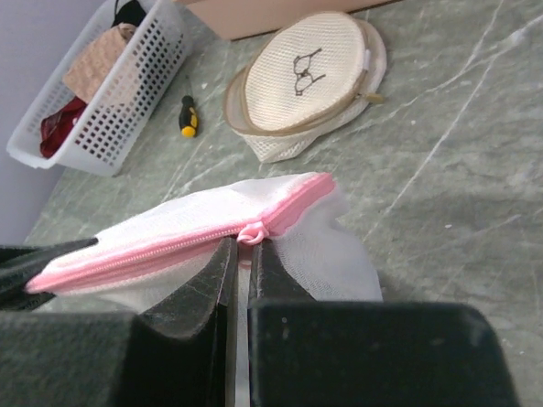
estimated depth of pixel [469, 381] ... 3.0 cm
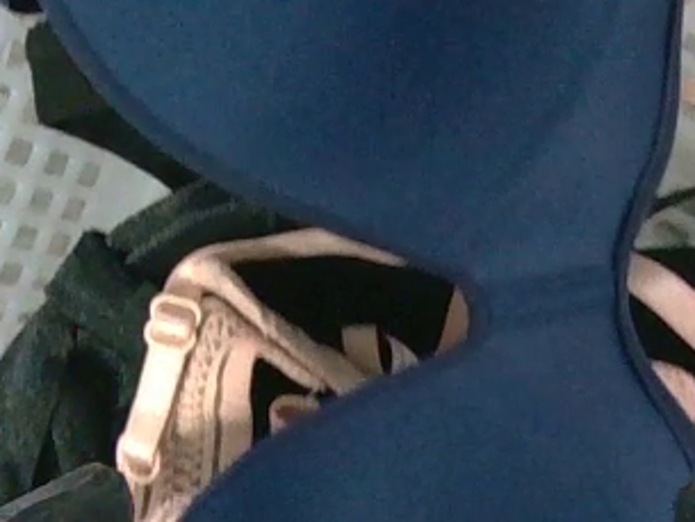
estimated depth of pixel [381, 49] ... 16.3 cm
